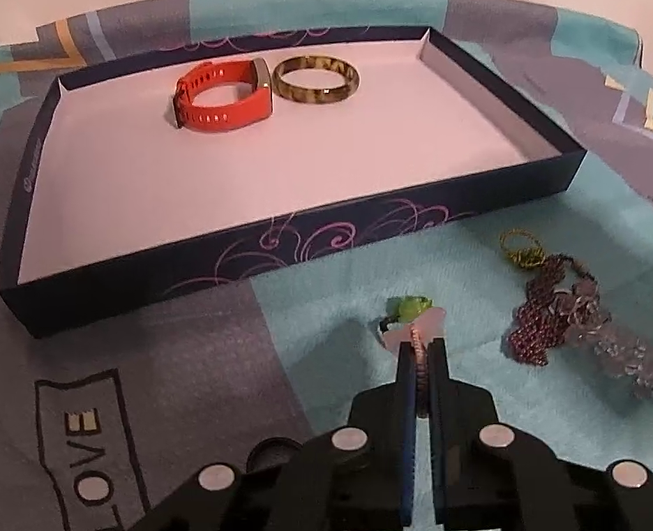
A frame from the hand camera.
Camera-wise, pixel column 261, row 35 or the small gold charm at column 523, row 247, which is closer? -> The small gold charm at column 523, row 247.
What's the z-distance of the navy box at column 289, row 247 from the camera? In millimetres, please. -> Approximately 174 mm.
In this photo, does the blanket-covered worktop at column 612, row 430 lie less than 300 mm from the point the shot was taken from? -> Yes.
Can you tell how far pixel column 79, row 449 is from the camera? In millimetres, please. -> Approximately 127 mm.
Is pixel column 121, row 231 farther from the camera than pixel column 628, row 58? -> No.
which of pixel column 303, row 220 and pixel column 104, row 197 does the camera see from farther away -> Pixel column 104, row 197.
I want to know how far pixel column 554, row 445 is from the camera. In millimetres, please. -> Approximately 134 mm.
